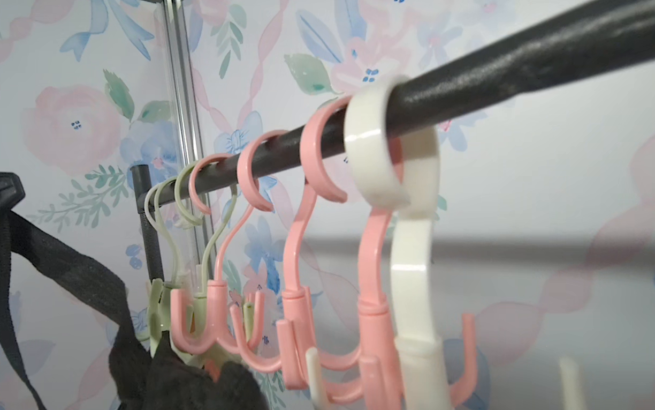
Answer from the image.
> Give me the range from the camera to pixel (168, 15). Give it in mm. Tell me briefly.
Judging by eye, pixel (168, 15) is 634 millimetres from the camera.
> Pixel (593, 133) or pixel (213, 10): which one is nearer the camera? Answer in a sentence.
Measured from the camera, the closer of pixel (593, 133) and pixel (213, 10) is pixel (593, 133).
> Distance of pixel (188, 114) from the lens in mm? Answer in a sentence.
Seen from the camera, pixel (188, 114) lies at a depth of 649 millimetres.
> Give me the direct distance from pixel (106, 218) to pixel (283, 13). Give it in mm. Tell me briefly.
Pixel (106, 218) and pixel (283, 13) are 413 millimetres apart.
> how far away is pixel (283, 13) from the camera in this shot
Give it in mm. Tell me briefly.
In camera coordinates, pixel (283, 13) has a depth of 493 millimetres.
> Using depth, how far is pixel (188, 114) from pixel (213, 10) in mm? Answer in a sentence.
A straight line from pixel (188, 114) to pixel (213, 10) would be 175 millimetres long.
> Estimate the distance between the camera and pixel (106, 218). Give it in mm. Tell me briefly.
The range from the camera to pixel (106, 218) is 545 millimetres.
